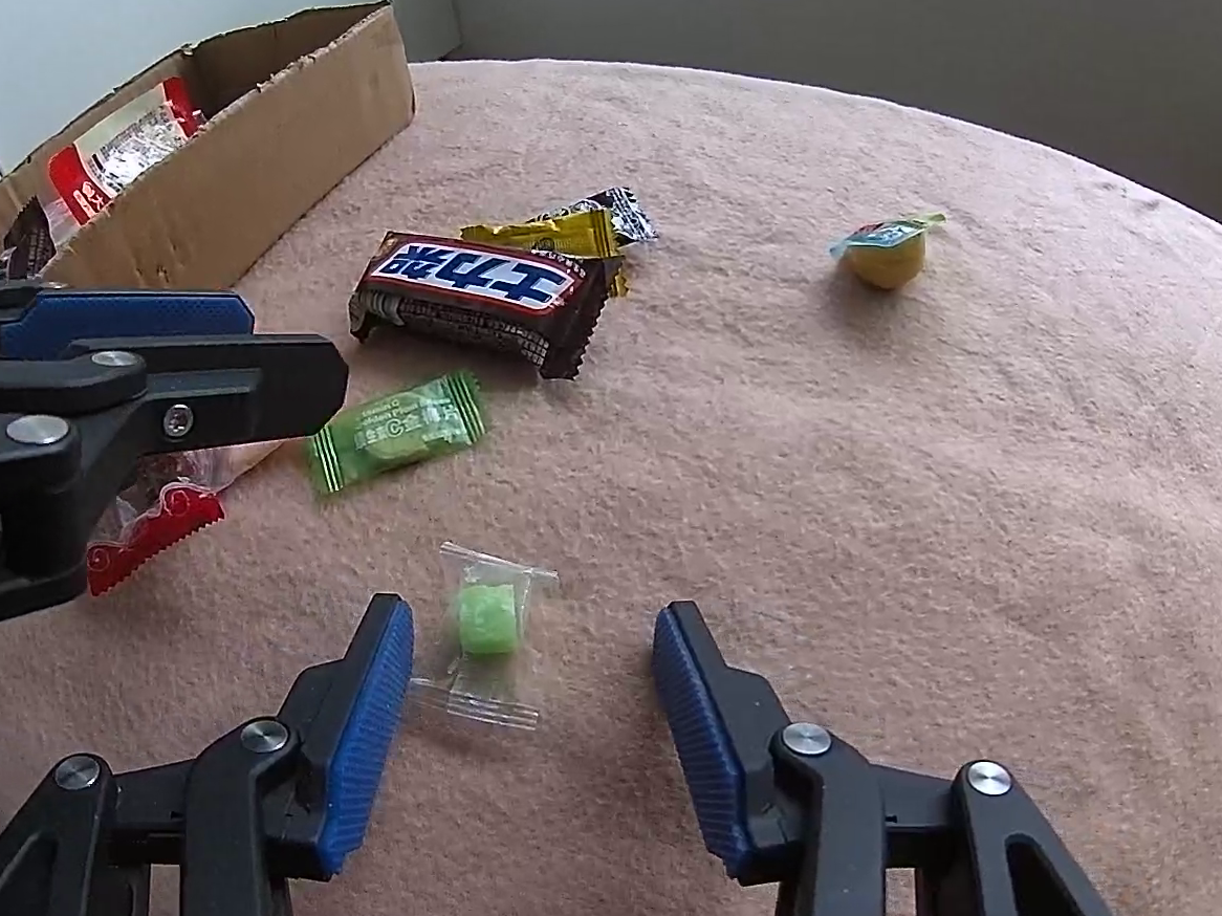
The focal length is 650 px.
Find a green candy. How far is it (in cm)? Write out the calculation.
Position in the image: (484, 608)
Edge pixels: (485, 585), (489, 655)
Size in the image = sqrt((489 - 485)^2 + (655 - 585)^2) = 70 px
True size: about 1.4 cm
Depth = focal length * true size / size in the image = 650 * 1.4 / 70 = 13.0 cm
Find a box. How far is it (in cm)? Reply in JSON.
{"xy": [299, 96], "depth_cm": 20.9}
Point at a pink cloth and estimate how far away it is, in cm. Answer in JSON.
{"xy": [1032, 508], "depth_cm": 12.6}
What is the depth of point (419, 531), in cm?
14.6
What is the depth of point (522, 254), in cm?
17.4
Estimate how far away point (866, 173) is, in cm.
22.0
